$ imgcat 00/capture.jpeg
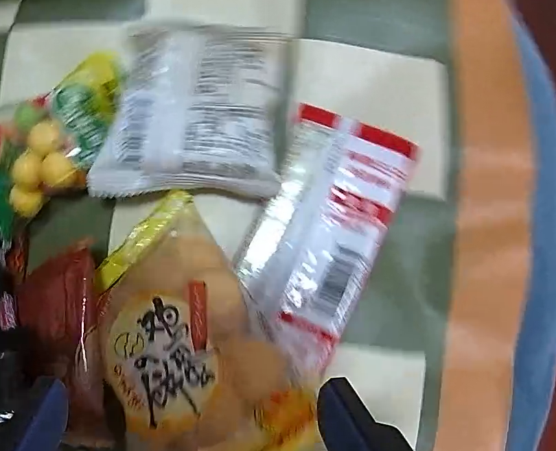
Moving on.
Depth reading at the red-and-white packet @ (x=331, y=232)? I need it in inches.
7.4 in from the camera.
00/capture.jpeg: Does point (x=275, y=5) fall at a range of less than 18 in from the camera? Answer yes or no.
Yes
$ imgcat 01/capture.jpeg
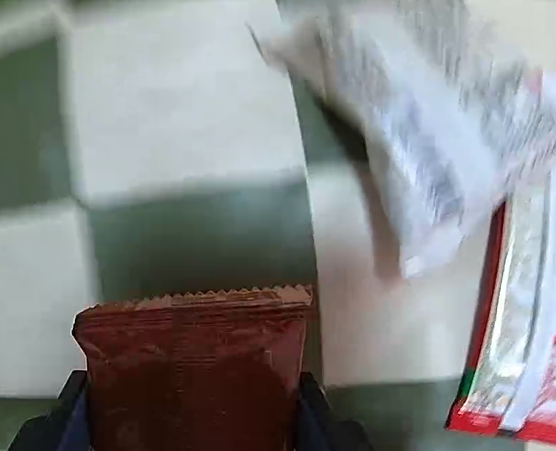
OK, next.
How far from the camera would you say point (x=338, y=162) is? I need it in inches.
It's 6.7 in away.
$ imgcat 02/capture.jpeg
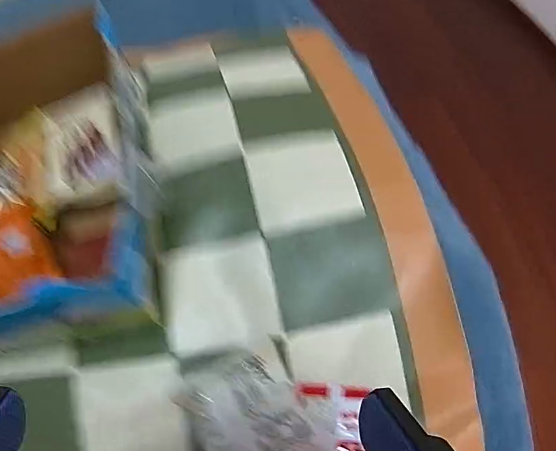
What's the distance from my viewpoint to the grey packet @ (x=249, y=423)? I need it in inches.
Around 10.1 in.
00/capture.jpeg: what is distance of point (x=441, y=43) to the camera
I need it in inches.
Roughly 7.9 in.
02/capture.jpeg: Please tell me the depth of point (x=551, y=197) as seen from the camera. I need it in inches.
Somewhere near 44.8 in.
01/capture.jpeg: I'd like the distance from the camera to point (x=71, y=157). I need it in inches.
The camera is 6.9 in from point (x=71, y=157).
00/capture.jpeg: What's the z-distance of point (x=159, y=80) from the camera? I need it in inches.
Roughly 7.2 in from the viewpoint.
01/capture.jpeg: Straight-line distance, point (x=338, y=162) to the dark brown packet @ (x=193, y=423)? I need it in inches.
Around 4.5 in.
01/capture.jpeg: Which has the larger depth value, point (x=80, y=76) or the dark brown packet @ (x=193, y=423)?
Looks like point (x=80, y=76).
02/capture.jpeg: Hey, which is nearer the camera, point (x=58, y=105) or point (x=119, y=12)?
Point (x=58, y=105) is nearer.
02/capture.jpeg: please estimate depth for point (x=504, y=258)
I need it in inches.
Looks like 41.8 in.
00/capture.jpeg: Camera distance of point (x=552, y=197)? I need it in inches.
Point (x=552, y=197) sits about 8.1 in away.
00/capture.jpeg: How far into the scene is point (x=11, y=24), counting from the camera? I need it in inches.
Maybe 7.5 in.
